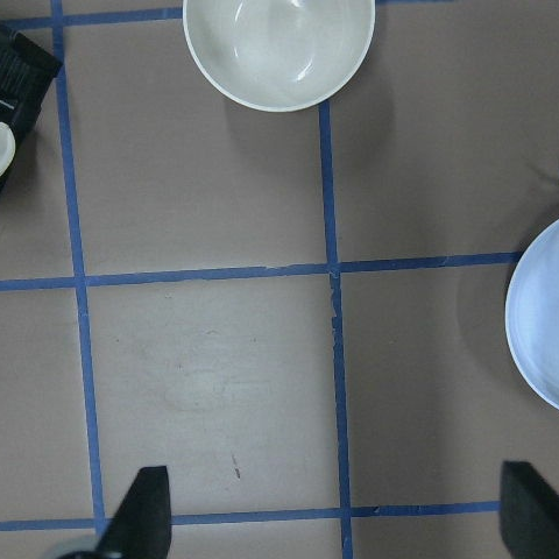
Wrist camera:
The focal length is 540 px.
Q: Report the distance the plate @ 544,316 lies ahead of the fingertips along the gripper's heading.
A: Around 0.346 m.
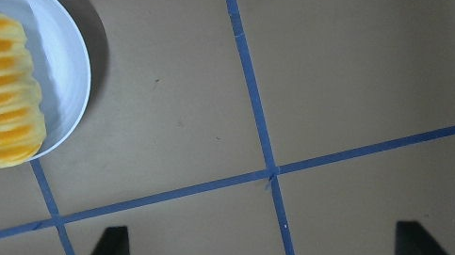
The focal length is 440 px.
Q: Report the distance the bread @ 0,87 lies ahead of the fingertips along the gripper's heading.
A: Around 0.246 m.
